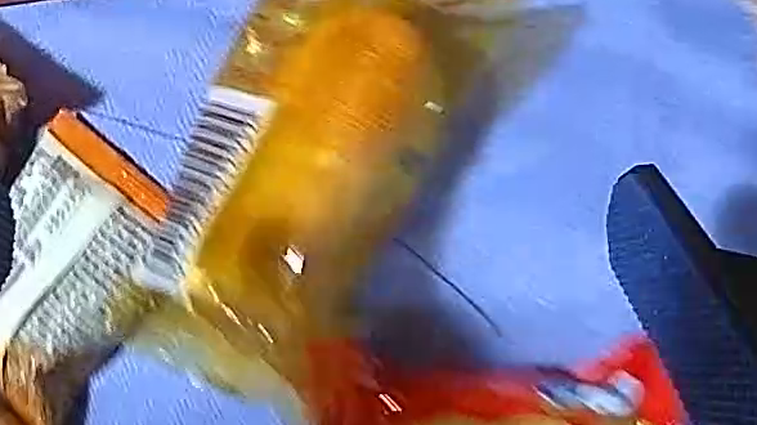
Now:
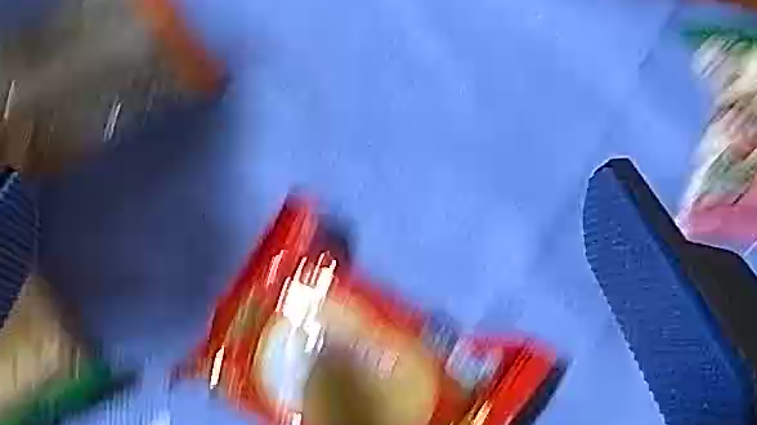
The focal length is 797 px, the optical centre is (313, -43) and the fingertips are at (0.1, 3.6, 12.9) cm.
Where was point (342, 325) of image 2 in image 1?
out of view
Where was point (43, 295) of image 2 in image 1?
out of view
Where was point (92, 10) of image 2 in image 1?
[33, 200]
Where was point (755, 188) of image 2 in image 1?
out of view
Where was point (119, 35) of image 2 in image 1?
[74, 214]
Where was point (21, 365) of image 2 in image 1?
out of view
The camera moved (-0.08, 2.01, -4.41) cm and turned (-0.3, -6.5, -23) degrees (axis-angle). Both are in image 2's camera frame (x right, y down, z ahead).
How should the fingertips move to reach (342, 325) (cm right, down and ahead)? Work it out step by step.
Same point in image 1: out of view, so can't triangulate
Depth ≈ 18.1 cm
Right of the camera ≈ 0.7 cm
Down from the camera ≈ 9.0 cm
Offset = (right, down, depth) - fingertips = (0.7, 9.0, 18.1) - (0.1, 3.6, 12.9) = (0.6, 5.4, 5.2) cm
Between the fingers? no
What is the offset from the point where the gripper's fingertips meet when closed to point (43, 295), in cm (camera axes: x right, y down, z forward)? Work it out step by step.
Same point in image 1: out of view, so can't triangulate
Depth ≈ 20.6 cm
Right of the camera ≈ -7.8 cm
Down from the camera ≈ 9.8 cm
Offset = (right, down, depth) - fingertips = (-7.8, 9.8, 20.6) - (0.1, 3.6, 12.9) = (-7.9, 6.2, 7.7) cm
Between the fingers? no
